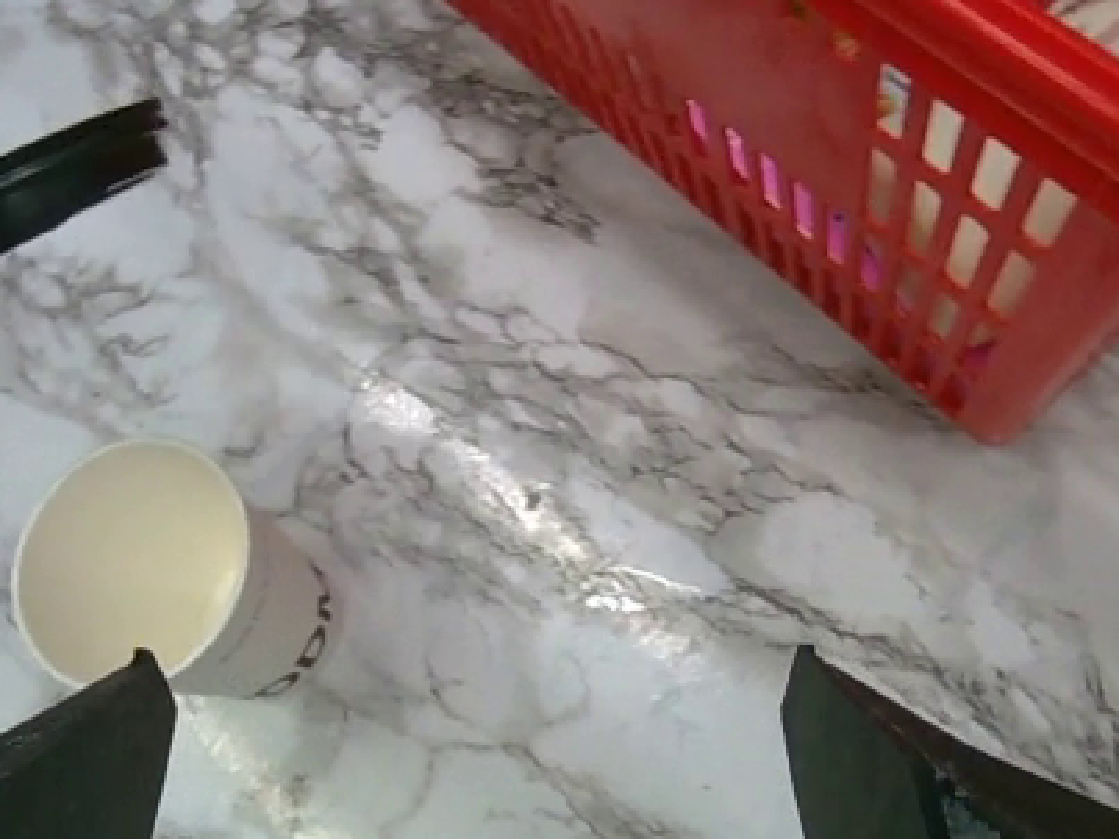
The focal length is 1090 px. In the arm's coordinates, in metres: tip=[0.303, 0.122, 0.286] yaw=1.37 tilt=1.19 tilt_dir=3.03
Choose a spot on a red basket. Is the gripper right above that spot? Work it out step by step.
Red basket: at (953, 156)
Spot straight below the gripper: (669, 821)
Offset right in the image ≈ 0.090 m
Offset up in the image ≈ 0.134 m
Image right, in the arm's axes = (cos(yaw), sin(yaw)) = (cos(1.37), sin(1.37)) = (0.199, 0.980)
Image up, in the arm's axes = (-sin(yaw), cos(yaw)) = (-0.980, 0.199)
Move = offset right × image right + offset up × image up = 0.090 × (0.199, 0.980) + 0.134 × (-0.980, 0.199) = (-0.113, 0.115) m
Target = tip + move = (0.303, 0.122) + (-0.113, 0.115) = (0.190, 0.237) m
Distance to move = √((-0.113)² + 0.115²) = 0.161 m
Lined up (within 0.02 m)? 0.161 ≥ 0.02, so no
